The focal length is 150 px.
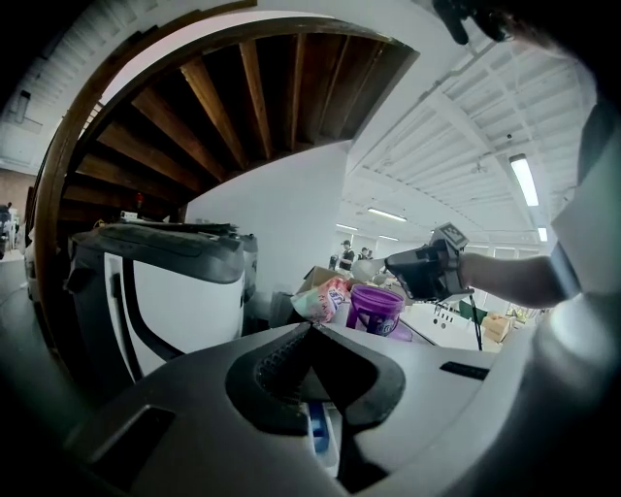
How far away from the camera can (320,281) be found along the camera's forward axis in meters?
1.20

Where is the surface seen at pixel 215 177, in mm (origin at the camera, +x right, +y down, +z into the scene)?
(-923, -728, 1232)

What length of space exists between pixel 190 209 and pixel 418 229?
228.78 inches

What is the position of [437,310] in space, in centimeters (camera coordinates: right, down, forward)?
(267.0, 125.0, 235.0)

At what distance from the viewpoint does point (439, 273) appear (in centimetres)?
22.7

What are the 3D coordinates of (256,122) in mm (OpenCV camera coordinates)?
(-380, -933, 840)

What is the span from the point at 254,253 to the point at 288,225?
20.81 inches

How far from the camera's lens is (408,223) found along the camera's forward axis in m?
4.24

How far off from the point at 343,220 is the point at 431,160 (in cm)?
281.0

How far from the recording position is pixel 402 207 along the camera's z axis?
10.833ft

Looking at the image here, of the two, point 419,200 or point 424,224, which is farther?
point 424,224

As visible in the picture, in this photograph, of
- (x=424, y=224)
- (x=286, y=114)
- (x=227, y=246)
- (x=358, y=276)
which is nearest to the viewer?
(x=358, y=276)

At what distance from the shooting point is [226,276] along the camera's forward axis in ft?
1.28

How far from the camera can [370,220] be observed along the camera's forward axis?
429.1 cm

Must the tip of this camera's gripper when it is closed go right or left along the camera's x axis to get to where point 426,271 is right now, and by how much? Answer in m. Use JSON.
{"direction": "right", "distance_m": 0.222}

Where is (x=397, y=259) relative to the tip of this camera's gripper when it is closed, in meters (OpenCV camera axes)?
(0.169, -0.034, 0.156)

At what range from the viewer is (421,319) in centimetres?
246.0

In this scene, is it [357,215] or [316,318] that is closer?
[316,318]

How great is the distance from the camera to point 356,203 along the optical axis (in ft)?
12.42

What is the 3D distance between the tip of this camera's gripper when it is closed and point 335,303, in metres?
0.46

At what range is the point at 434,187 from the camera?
2.13 metres

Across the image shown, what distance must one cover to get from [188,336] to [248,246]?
2.742 feet

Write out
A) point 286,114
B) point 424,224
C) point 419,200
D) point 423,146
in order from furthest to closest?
point 424,224, point 419,200, point 423,146, point 286,114

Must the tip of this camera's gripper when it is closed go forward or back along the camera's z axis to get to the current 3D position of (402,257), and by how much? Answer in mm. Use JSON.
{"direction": "forward", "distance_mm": 153}

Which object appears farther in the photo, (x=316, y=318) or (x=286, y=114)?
(x=286, y=114)

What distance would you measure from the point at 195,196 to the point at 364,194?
3207mm

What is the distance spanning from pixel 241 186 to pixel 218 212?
1.190 ft
